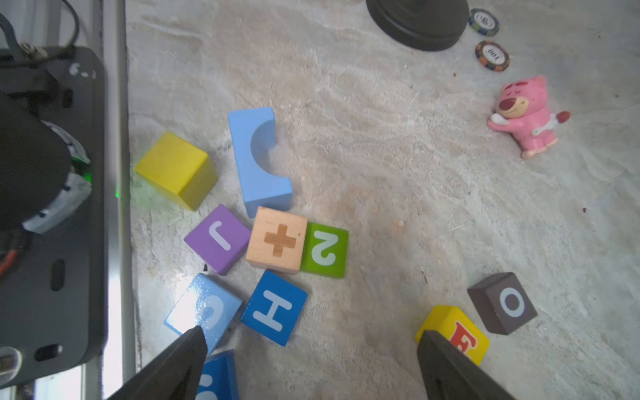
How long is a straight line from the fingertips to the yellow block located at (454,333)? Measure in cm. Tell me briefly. The yellow block located at (454,333) sits 9.6 centimeters from the gripper's fingertips.
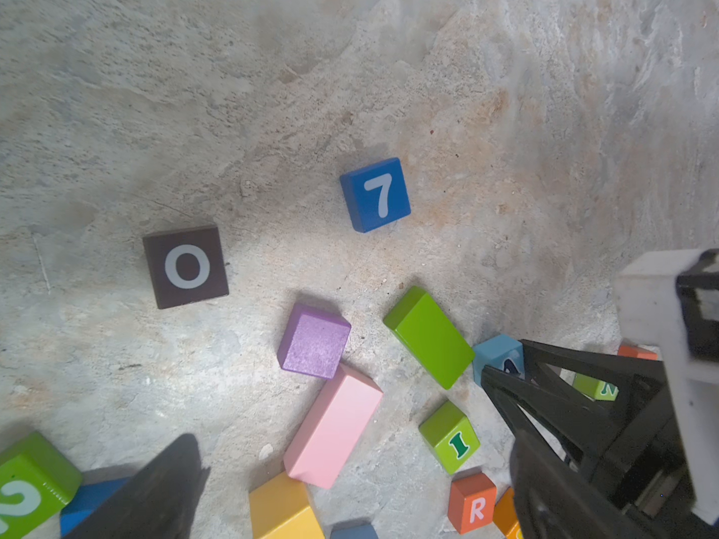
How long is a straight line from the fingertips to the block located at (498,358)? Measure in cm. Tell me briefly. The block located at (498,358) sits 15.3 centimeters from the gripper's fingertips.
